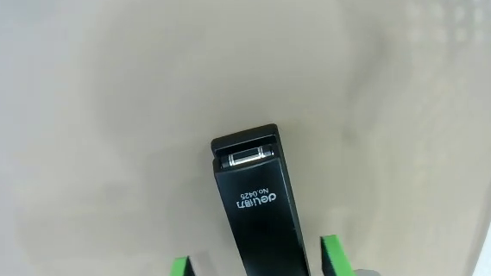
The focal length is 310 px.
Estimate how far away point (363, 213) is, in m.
0.182
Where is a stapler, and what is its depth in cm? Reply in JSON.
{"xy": [265, 244], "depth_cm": 13.8}
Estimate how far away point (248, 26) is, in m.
0.123
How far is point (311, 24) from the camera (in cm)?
12.5
